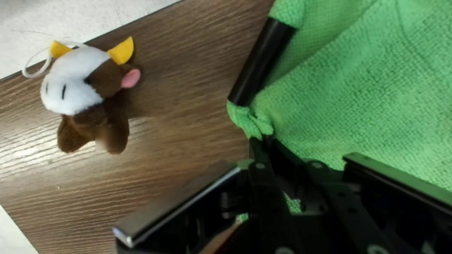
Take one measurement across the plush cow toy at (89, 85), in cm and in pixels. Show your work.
Physical span ≈ 5.8 cm
Opposite edges: (88, 141), (91, 46)
Apparent span = √((91 − 88)² + (141 − 46)²) = 95 px
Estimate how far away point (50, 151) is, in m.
0.21
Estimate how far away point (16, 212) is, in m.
0.25
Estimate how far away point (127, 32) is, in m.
0.16
